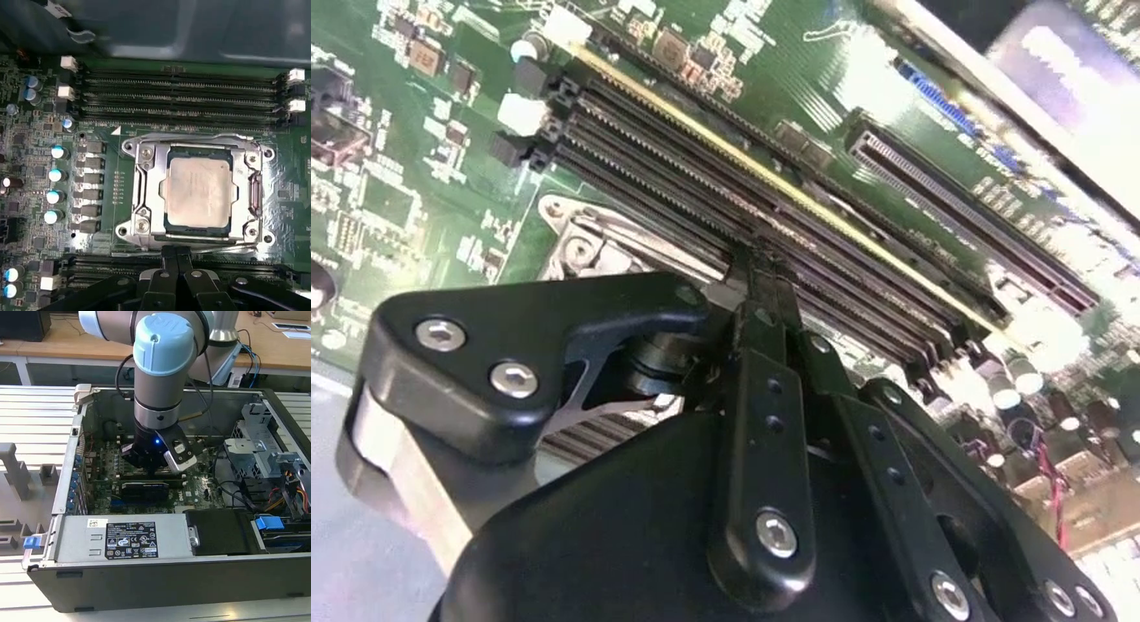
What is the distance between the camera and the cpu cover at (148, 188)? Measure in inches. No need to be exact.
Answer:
6 inches.
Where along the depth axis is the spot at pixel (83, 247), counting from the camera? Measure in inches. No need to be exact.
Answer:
6 inches.
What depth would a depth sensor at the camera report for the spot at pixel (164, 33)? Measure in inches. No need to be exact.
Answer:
6 inches.
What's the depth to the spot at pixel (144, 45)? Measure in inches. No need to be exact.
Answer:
7 inches.
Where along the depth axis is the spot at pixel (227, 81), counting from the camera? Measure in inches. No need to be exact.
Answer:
7 inches.
